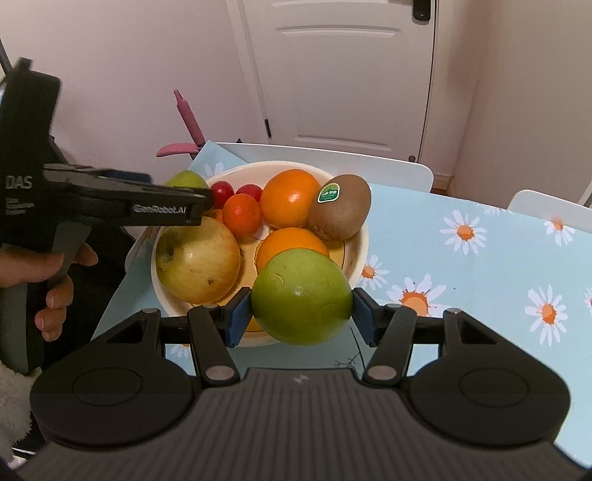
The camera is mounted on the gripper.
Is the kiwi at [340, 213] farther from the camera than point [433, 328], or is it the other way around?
kiwi at [340, 213]

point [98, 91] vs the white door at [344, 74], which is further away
white door at [344, 74]

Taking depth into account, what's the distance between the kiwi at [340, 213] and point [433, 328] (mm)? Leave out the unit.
133

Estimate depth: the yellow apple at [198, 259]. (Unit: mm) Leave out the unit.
190

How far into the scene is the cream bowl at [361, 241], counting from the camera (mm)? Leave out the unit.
222

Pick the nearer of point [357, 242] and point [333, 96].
point [357, 242]

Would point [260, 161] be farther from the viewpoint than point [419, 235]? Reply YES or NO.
YES

